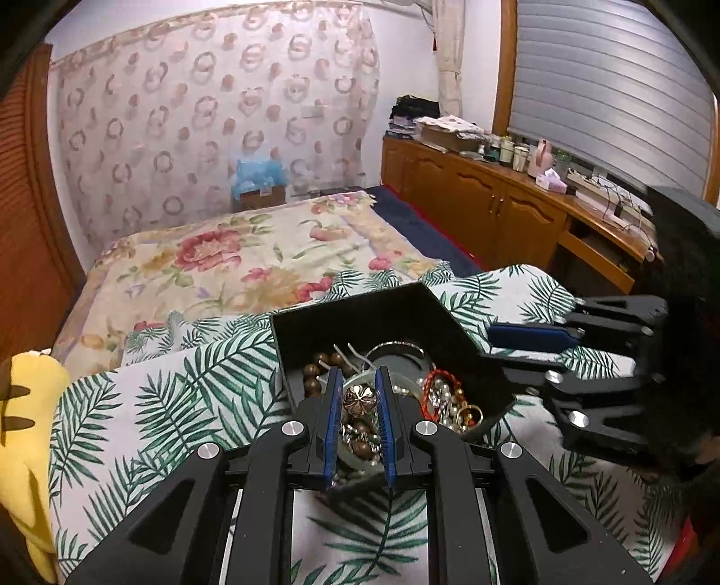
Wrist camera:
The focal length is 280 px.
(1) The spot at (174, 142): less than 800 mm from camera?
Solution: no
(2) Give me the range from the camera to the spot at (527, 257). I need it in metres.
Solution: The spot at (527, 257) sits about 1.179 m away.
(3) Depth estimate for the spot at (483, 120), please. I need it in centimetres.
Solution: Around 148.3 cm.
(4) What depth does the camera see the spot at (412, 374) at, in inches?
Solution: The spot at (412, 374) sits about 8.8 in away.
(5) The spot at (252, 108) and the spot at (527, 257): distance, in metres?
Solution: That's roughly 1.865 m.
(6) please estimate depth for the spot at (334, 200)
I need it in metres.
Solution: Maybe 1.238 m.
